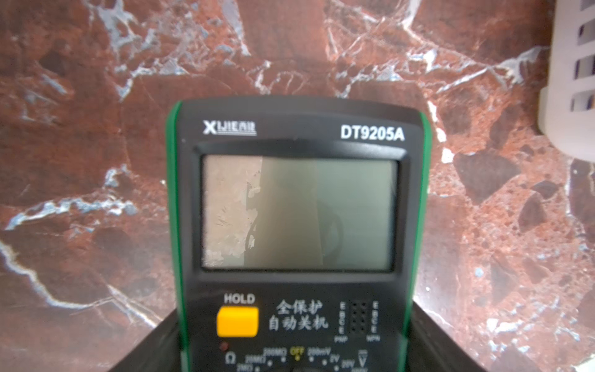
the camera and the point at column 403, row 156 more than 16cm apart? No
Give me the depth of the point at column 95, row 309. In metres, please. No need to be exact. 0.10m
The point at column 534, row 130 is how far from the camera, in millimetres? 96mm
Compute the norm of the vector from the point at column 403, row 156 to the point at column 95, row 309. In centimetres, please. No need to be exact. 15cm
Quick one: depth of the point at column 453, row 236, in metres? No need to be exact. 0.10m
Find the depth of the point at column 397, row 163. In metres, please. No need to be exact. 0.07m
